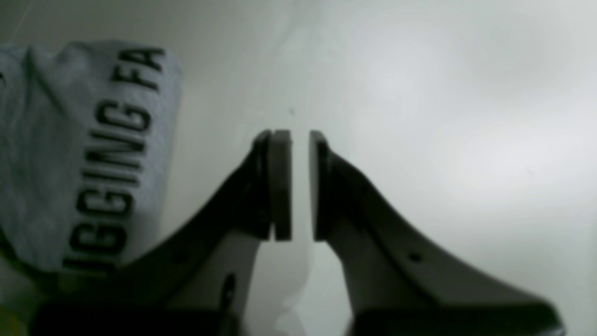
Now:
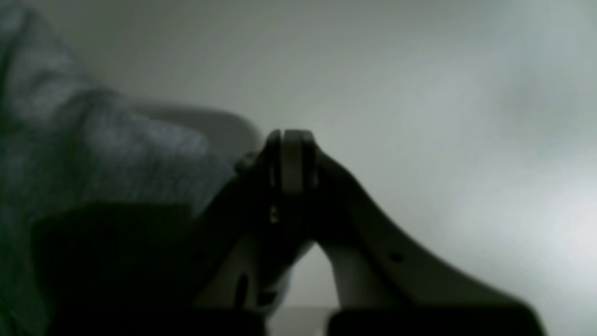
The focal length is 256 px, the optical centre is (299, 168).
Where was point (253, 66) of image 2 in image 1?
[150, 34]
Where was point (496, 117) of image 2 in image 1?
[262, 24]
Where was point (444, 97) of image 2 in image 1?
[237, 23]
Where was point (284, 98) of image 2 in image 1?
[166, 42]
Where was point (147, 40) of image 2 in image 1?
[100, 37]
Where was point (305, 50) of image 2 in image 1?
[172, 22]
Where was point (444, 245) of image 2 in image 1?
[258, 80]
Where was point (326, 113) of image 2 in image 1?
[187, 42]
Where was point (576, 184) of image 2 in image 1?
[307, 39]
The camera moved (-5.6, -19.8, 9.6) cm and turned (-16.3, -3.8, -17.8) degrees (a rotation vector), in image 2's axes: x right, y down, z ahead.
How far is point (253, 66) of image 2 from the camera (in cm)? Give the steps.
Match in image 1: (150, 34)
Lens distortion: small
Without the rotation = (150, 34) rotated by (16.3, 3.8, 17.8) degrees = (208, -120)
Parallax in y = -120 - 66 = -186 px
Pixels from centre = -120 - 168 = -288 px
Depth = (focal length * move down - pixels from centre * move ahead) / parallax = (256 * (-19.8) - (-288) * 9.6) / (-186) = (-5068.8 - (-2764.8)) / (-186) = -2304 / (-186) = 12.4 cm
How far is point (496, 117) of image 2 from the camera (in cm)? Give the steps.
Match in image 1: (262, 24)
Lens distortion: small
Without the rotation = (262, 24) rotated by (16.3, 3.8, 17.8) degrees = (342, -96)
Parallax in y = -96 - 117 = -213 px
Pixels from centre = -96 - 168 = -264 px
Depth = (focal length * move down - pixels from centre * move ahead) / parallax = (256 * (-19.8) - (-264) * 9.6) / (-213) = (-5068.8 - (-2534.4)) / (-213) = -2534.4 / (-213) = 11.9 cm
